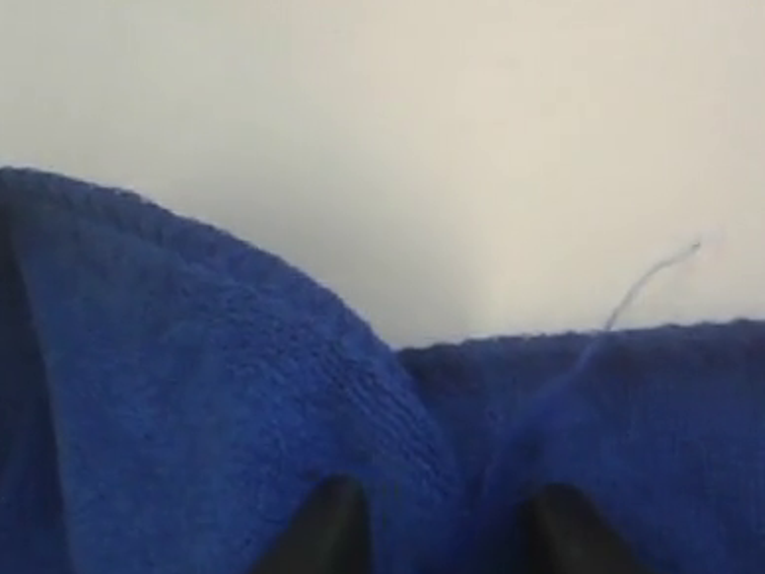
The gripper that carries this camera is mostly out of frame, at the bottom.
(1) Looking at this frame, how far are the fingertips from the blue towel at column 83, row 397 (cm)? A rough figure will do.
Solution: 6
